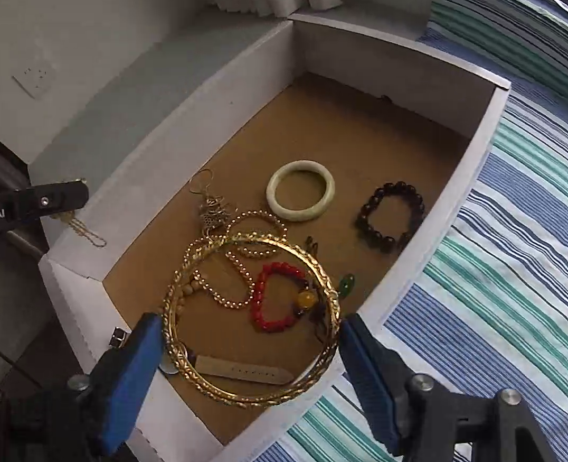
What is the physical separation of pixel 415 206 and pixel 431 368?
0.161 m

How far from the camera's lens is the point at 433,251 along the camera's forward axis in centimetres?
29.4

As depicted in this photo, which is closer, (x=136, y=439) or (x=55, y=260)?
(x=136, y=439)

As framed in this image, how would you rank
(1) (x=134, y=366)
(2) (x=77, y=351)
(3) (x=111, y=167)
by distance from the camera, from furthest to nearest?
1. (3) (x=111, y=167)
2. (2) (x=77, y=351)
3. (1) (x=134, y=366)

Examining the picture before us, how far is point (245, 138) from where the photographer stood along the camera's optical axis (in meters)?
0.423

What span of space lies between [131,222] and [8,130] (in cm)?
51.0

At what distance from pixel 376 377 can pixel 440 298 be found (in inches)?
9.19

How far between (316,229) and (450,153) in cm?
18.5

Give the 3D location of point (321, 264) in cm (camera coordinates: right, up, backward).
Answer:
(3.8, -3.3, -31.8)

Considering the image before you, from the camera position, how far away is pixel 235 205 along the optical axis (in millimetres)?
375

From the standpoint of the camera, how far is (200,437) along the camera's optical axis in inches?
9.70

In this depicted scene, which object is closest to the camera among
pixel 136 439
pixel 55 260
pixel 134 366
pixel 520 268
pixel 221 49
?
pixel 134 366

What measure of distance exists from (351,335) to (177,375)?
0.266 meters

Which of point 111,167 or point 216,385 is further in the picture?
point 111,167

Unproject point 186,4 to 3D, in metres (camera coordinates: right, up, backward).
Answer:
(-0.237, 0.589, -0.661)

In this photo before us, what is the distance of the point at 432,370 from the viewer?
0.250m

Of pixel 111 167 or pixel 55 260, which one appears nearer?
pixel 55 260

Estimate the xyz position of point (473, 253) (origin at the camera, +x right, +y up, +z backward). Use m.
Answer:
(0.192, -0.023, -0.286)

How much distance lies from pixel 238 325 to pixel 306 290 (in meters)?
0.076

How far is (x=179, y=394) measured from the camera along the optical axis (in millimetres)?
290

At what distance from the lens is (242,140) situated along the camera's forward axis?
1.384ft

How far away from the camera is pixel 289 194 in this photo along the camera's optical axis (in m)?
0.362

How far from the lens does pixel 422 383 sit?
7.3cm
